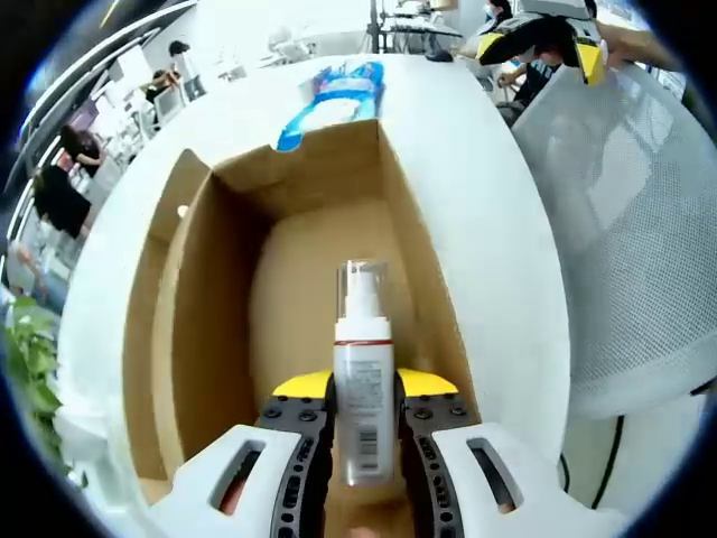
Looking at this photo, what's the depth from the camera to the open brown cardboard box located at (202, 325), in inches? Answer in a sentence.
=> From where the picture was taken, the open brown cardboard box located at (202, 325) is about 5.3 in away.
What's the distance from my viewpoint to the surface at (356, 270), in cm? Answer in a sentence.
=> The distance from the camera to the surface at (356, 270) is 12.1 cm.
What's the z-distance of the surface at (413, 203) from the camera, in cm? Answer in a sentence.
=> Seen from the camera, the surface at (413, 203) lies at a depth of 12.5 cm.
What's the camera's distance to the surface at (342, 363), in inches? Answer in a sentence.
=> The surface at (342, 363) is at a depth of 4.1 in.
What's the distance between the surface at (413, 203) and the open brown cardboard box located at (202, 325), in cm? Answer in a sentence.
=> A straight line from the surface at (413, 203) to the open brown cardboard box located at (202, 325) would be 16.1 cm long.
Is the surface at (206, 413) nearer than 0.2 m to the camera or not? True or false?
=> True.
